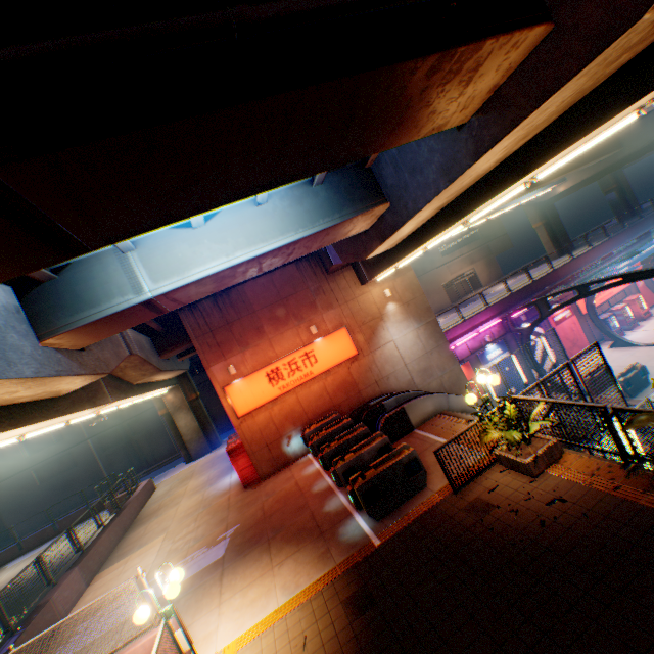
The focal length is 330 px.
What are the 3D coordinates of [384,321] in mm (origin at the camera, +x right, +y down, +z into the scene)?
(3148, -306, 17828)

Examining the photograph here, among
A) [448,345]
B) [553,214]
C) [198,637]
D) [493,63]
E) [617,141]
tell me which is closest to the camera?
[493,63]

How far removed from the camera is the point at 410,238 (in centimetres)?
1216

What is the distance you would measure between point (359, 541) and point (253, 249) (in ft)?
26.0

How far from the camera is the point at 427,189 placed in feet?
27.2

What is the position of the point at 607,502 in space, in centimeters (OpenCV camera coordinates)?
(512, 320, 597)

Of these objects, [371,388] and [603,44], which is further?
[371,388]

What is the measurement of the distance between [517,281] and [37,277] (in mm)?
41100

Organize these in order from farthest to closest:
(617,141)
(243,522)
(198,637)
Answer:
(617,141) → (243,522) → (198,637)

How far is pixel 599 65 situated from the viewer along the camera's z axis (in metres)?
4.82

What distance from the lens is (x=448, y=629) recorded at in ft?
17.0

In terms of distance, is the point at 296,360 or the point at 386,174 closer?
the point at 386,174

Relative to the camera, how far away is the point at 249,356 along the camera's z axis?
1584cm

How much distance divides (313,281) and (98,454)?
3350cm

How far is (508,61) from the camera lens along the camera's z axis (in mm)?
5223

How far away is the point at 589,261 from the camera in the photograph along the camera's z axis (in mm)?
27891

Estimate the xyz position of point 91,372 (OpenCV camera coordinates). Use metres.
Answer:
(-6.51, 1.26, 9.04)

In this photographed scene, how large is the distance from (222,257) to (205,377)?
32.7 meters

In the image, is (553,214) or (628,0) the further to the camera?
(553,214)

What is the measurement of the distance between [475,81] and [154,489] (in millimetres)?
27880

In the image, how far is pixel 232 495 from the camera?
50.1 feet

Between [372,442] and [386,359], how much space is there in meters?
7.47

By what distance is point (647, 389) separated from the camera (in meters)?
18.6
